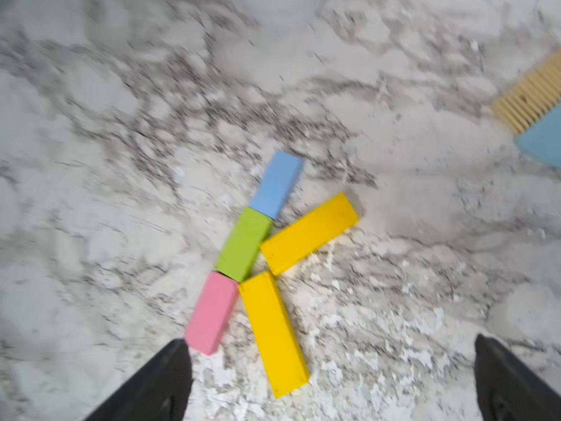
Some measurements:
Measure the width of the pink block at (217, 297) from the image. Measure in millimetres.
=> 31 mm.
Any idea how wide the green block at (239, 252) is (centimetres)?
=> 3.1 cm.
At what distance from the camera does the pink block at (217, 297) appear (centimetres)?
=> 27.8 cm.
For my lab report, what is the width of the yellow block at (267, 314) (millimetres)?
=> 33 mm.
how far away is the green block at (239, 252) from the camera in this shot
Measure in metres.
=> 0.287 m.
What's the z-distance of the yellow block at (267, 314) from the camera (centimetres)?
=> 26.9 cm.
